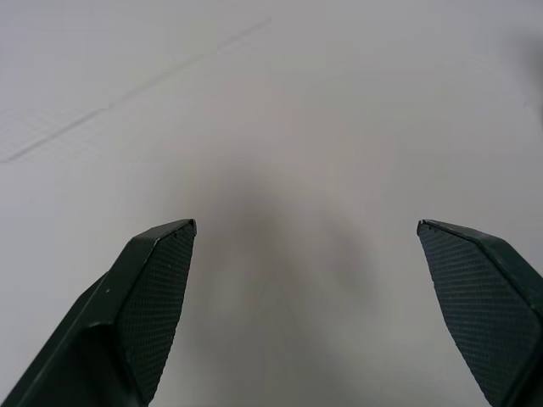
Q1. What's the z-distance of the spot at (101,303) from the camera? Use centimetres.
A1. 6.0 cm

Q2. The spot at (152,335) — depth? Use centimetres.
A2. 6.9 cm

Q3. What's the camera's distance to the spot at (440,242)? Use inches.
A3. 3.6 in

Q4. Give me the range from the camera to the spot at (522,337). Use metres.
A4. 0.060 m

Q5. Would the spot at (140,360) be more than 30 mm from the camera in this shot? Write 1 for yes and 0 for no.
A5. 1

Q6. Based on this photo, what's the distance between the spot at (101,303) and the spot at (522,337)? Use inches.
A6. 3.0 in

